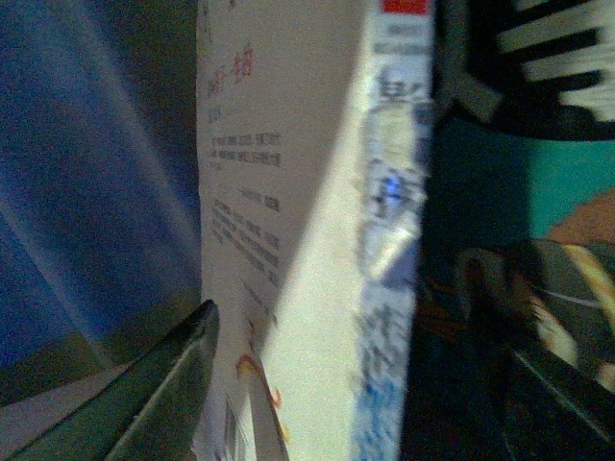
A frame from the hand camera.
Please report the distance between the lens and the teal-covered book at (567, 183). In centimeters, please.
7
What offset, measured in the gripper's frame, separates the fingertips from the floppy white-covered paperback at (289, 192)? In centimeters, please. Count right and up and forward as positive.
-1, 4, -1
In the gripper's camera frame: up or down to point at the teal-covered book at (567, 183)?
up
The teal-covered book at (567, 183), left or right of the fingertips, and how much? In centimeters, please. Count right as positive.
4
